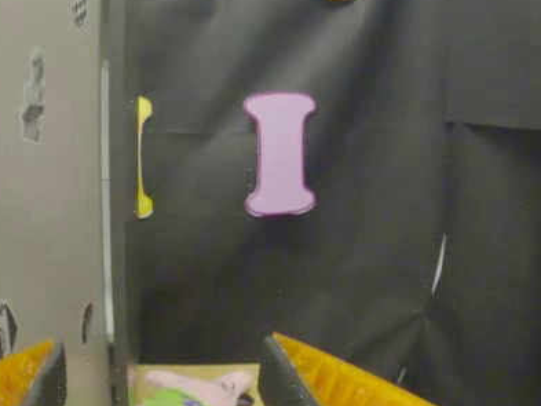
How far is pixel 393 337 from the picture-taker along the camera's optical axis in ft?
3.57

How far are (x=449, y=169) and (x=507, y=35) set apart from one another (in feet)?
1.21

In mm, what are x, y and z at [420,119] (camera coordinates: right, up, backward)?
(346, 206, -964)

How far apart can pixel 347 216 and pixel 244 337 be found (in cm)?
39.7

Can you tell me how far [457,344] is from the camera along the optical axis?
3.124ft

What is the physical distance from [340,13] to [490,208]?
1.853 feet

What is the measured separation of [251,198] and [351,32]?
46.6 cm

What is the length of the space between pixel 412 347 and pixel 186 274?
0.64 meters

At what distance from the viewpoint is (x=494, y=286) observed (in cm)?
86.8

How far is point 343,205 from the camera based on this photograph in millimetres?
993

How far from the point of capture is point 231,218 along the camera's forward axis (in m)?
0.94

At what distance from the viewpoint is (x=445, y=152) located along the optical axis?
98.2cm

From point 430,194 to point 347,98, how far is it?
12.25 inches

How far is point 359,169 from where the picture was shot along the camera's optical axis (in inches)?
38.55

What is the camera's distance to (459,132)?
3.080ft

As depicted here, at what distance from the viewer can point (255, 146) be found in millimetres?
919

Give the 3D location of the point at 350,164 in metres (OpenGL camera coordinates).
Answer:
(0.177, 0.093, -0.976)

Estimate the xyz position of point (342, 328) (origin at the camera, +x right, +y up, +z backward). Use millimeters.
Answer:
(189, -348, -1070)
